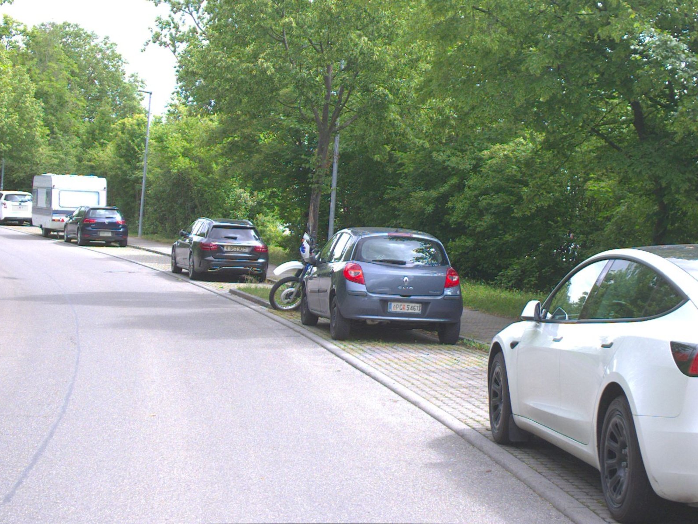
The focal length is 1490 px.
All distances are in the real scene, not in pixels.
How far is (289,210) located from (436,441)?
124 ft

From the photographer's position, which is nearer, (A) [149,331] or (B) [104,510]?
(B) [104,510]

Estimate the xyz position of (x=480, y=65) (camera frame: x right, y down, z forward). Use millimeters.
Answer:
(2012, -2976, 22816)

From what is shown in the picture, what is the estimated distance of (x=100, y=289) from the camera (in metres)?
30.1

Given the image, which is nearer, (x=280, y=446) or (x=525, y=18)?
(x=280, y=446)

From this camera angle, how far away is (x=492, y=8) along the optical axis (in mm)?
23535

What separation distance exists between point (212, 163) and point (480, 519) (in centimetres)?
4859

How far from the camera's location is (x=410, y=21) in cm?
2650

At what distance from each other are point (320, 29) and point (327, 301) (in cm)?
759

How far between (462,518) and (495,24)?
13340mm

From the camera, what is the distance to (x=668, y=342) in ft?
24.6

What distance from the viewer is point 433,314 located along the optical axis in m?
19.1

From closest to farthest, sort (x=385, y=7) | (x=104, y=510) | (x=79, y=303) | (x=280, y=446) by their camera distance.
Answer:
(x=104, y=510)
(x=280, y=446)
(x=385, y=7)
(x=79, y=303)

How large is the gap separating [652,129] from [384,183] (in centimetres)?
1702

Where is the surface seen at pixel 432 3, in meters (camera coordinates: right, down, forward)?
(1.30, -3.97, 23.12)

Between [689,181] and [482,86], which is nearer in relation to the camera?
[689,181]

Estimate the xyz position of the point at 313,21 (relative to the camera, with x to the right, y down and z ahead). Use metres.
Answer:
(-0.65, -4.30, 26.88)

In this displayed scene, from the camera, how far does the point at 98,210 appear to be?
5295cm

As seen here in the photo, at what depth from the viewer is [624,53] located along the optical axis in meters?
21.6

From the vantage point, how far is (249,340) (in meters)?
19.5

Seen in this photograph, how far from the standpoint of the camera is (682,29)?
63.9 feet

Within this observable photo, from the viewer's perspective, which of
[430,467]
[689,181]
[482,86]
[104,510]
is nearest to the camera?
[104,510]

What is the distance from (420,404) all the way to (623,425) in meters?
5.38
